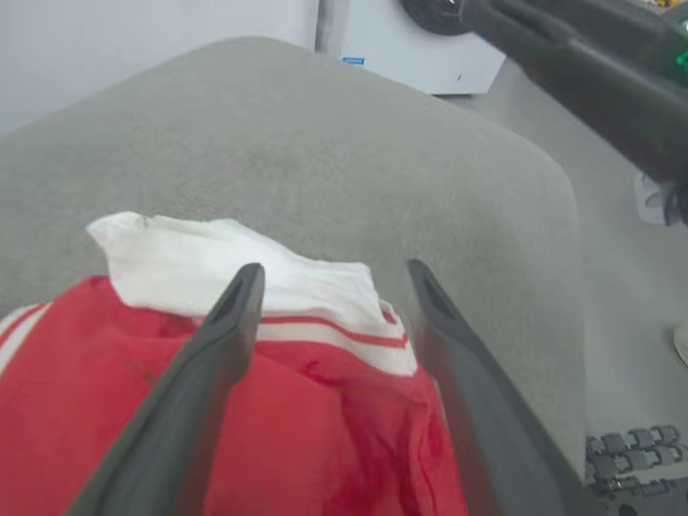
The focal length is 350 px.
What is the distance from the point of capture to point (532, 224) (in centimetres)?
32.7

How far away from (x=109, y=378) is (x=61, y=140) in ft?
0.79

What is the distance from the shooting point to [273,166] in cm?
29.3

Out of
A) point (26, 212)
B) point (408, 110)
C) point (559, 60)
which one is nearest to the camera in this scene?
point (559, 60)

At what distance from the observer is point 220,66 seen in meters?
0.40

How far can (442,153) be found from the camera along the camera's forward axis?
0.36 m

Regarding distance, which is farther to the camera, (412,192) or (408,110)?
(408,110)

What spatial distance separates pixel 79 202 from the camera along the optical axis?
235 mm

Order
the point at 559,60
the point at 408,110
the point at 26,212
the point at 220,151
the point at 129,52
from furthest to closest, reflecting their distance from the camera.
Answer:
the point at 129,52, the point at 408,110, the point at 220,151, the point at 26,212, the point at 559,60

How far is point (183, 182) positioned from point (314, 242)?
11.0 cm

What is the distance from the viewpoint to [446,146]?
0.38 metres

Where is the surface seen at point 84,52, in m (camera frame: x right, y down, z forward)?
(-0.349, -0.276, 0.453)

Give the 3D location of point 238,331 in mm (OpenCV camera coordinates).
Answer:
(-24, 17, 82)

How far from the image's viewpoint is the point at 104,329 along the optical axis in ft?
0.48

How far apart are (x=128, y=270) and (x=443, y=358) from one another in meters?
0.15

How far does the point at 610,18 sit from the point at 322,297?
0.17 meters

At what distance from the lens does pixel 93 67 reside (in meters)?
0.47

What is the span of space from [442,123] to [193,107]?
27.3cm

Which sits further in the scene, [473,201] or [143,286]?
[473,201]

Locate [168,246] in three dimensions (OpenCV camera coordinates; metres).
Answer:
(-0.086, -0.006, 0.173)

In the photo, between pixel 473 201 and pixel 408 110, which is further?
pixel 408 110

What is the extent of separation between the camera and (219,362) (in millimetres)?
75

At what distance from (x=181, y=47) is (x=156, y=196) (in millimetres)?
482
